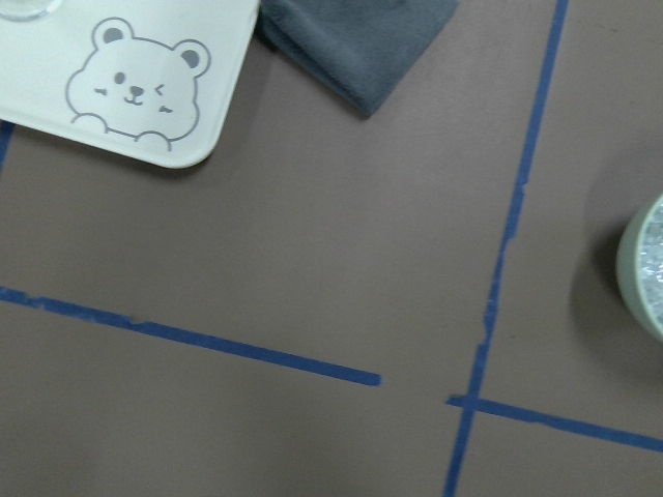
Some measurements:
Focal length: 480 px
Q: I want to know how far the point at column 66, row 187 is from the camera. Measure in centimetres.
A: approx. 36.5 cm
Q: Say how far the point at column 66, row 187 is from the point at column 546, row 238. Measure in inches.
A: approx. 14.8 in
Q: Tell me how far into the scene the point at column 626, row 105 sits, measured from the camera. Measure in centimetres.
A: approx. 39.6 cm
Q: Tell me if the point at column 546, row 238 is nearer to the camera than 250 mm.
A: no
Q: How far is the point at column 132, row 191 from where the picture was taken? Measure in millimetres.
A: approx. 368 mm
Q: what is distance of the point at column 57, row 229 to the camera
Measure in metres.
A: approx. 0.362 m
